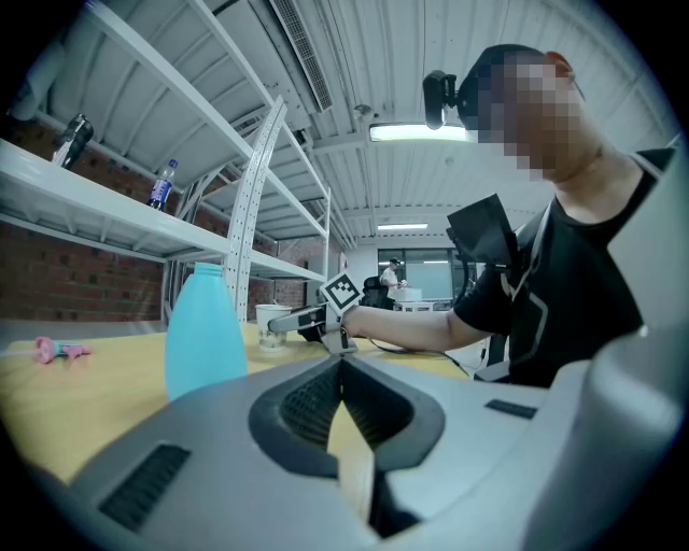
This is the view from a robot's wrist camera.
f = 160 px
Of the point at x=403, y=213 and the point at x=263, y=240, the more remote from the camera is the point at x=403, y=213.
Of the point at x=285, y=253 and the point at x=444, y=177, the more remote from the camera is the point at x=444, y=177.
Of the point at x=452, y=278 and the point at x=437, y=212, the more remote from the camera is the point at x=452, y=278.
